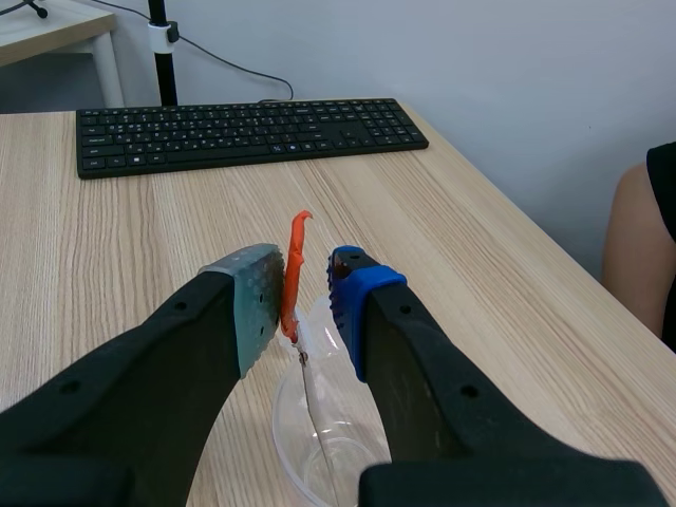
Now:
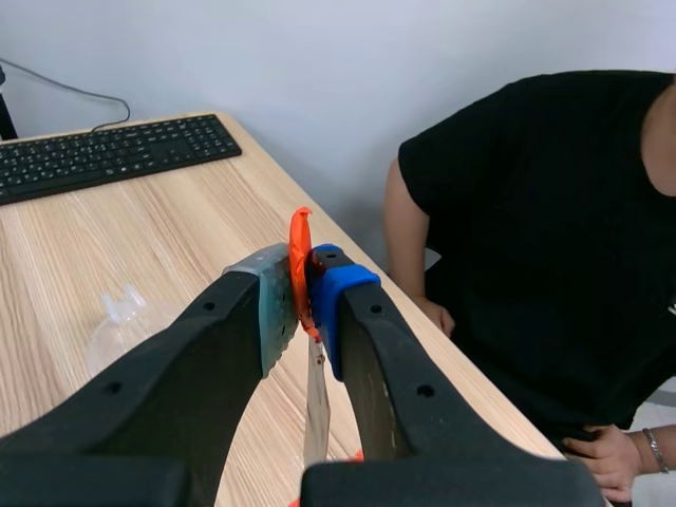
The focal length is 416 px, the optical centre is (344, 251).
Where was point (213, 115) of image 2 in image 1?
[393, 100]
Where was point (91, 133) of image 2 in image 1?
[258, 104]
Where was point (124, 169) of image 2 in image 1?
[293, 147]
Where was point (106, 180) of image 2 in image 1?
[271, 158]
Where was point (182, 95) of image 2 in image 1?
[354, 77]
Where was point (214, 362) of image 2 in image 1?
on the gripper
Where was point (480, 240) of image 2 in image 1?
out of view
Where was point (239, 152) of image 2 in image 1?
[425, 145]
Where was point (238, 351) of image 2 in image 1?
on the gripper
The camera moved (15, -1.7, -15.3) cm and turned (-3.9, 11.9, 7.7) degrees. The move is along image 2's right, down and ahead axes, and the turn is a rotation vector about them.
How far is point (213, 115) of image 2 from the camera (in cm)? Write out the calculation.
Same point in image 1: (393, 100)
Lens distortion: small
Corrected for the turn = (393, 100) rotated by (3.9, -11.9, -7.7) degrees = (283, 67)
Disparity in x = 283 - 213 = 70 px
Pixels from centre = 283 - 344 = -61 px
Depth = (focal length × move right - pixels from centre × move ahead) / disparity = (416 × 15 - (-61) × (-15.3)) / 70 = (6240 - 933.3) / 70 = 5306.7 / 70 = 75.8 cm
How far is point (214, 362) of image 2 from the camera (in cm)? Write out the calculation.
Same point in image 1: it moves with the camera, so can't triangulate
Estimated depth ≈ 8.2 cm
